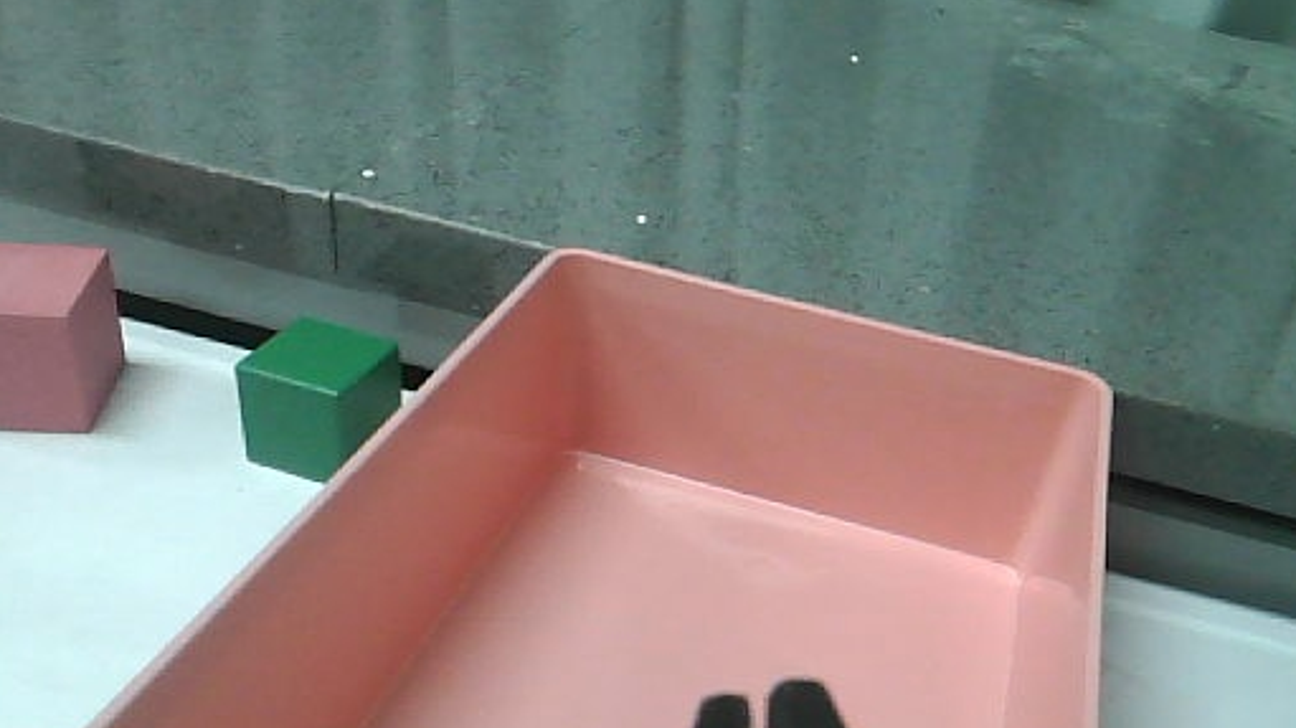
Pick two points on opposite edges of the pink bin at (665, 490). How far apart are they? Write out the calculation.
Real size ≈ 25.3 cm
Edges: (166, 653), (1096, 692)
Size in the image = sqrt((1096 - 166)^2 + (692 - 653)^2) = 931 px
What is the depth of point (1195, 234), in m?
0.670
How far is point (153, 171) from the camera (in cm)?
57.1
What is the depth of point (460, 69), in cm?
71.2
